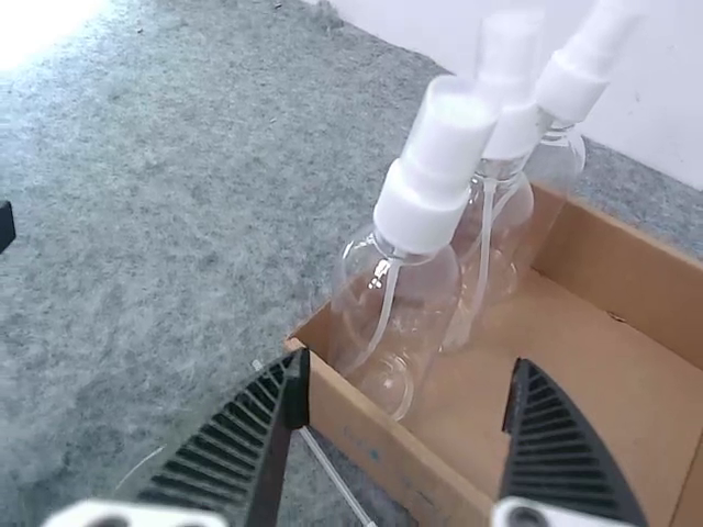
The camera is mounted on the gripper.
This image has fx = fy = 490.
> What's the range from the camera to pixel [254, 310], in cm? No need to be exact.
Estimated at 28 cm.
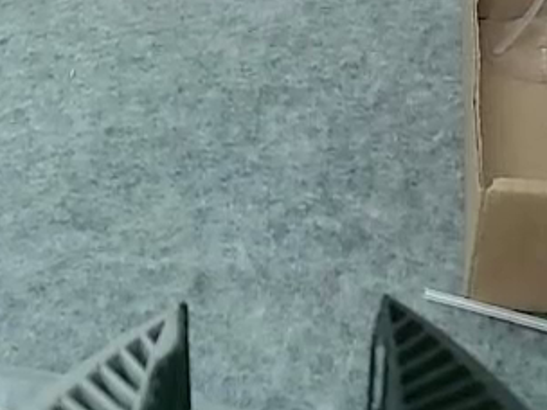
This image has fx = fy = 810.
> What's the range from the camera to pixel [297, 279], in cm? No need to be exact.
Estimated at 26 cm.
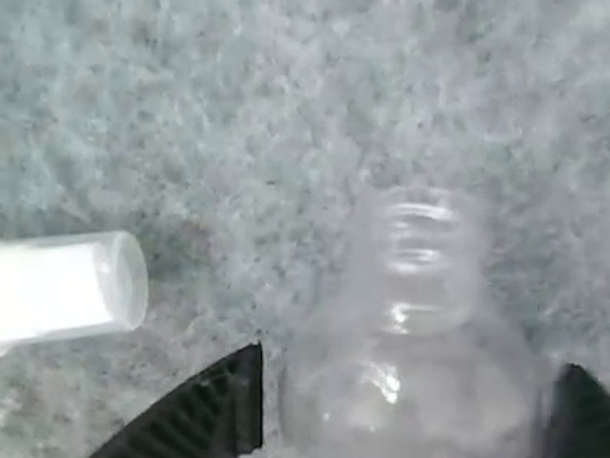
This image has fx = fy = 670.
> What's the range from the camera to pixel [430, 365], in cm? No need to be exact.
Estimated at 12 cm.
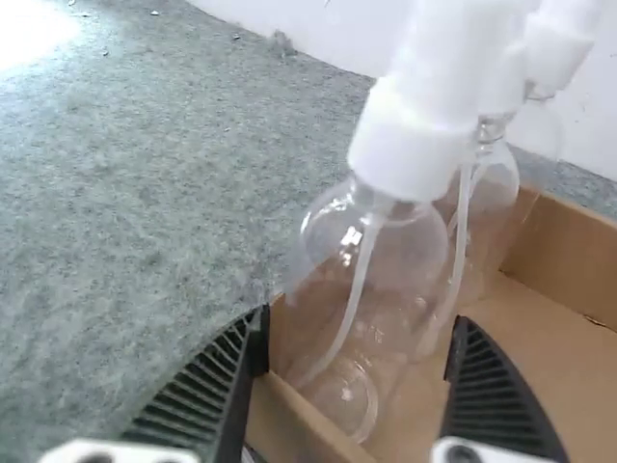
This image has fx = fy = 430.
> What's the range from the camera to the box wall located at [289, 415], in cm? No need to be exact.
Estimated at 12 cm.
